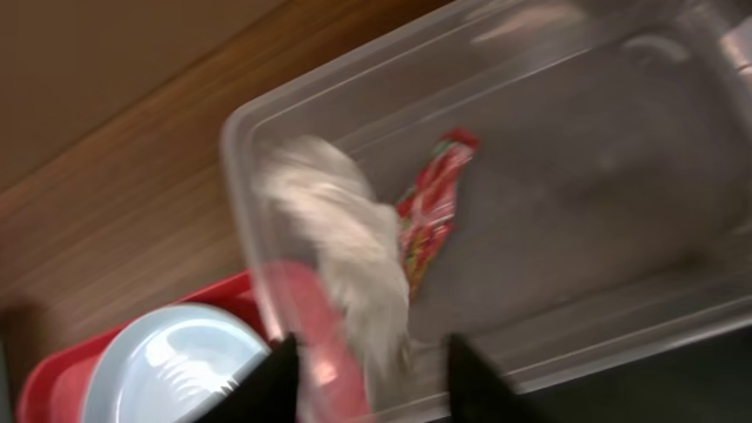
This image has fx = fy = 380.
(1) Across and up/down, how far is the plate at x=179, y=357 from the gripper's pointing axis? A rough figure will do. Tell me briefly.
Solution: Shift 16 cm left and 16 cm down.
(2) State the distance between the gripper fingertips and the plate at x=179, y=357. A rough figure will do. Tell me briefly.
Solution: Estimated at 27 cm.
